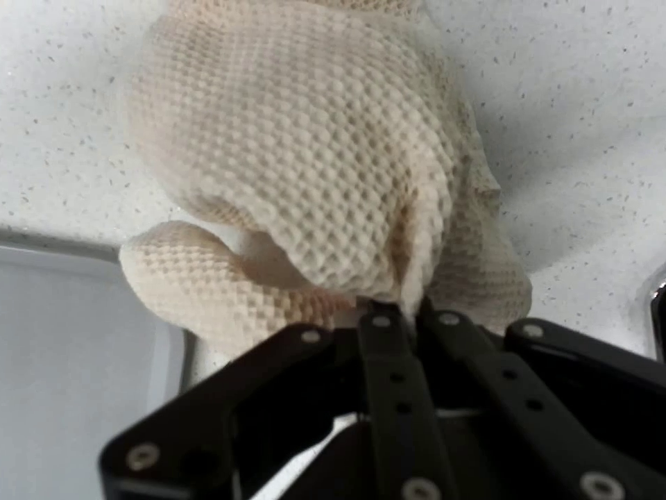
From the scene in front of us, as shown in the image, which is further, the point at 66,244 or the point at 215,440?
the point at 66,244

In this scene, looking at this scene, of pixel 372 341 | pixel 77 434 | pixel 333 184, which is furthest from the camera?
pixel 77 434

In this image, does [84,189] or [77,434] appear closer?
[84,189]

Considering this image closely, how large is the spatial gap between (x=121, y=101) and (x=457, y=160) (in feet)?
0.637

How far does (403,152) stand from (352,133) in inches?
0.61

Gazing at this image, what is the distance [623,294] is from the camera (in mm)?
352

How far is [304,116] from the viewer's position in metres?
0.143

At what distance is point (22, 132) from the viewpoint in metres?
0.258

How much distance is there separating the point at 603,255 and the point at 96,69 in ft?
1.051

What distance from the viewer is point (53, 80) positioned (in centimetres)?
25.1

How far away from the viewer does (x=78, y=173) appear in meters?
0.271

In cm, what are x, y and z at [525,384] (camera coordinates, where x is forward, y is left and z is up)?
(9.7, -3.5, -2.5)

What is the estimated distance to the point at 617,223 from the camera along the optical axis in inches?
12.98

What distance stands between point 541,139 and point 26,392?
356 mm

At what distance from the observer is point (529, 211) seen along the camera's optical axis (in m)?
0.318

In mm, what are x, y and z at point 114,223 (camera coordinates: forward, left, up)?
(285, 127, 16)

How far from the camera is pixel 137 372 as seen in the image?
1.060 ft

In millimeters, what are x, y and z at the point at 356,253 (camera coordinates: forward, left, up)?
(140, -6, -1)

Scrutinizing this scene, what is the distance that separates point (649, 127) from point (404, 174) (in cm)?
23.5

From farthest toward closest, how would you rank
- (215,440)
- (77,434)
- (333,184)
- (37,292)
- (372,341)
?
(77,434) → (37,292) → (333,184) → (372,341) → (215,440)

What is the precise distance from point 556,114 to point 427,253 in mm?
198

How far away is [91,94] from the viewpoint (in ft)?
0.840

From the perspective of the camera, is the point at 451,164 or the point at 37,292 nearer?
the point at 451,164
